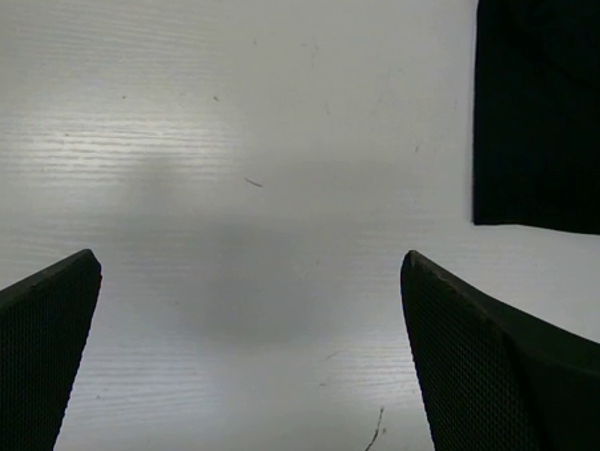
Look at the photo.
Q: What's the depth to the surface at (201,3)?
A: ~31.0 centimeters
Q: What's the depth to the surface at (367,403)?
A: ~36.7 centimeters
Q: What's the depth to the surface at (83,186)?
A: ~30.2 centimeters
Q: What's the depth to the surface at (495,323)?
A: ~9.5 centimeters
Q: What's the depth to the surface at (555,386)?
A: ~7.1 centimeters
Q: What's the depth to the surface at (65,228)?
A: ~30.1 centimeters
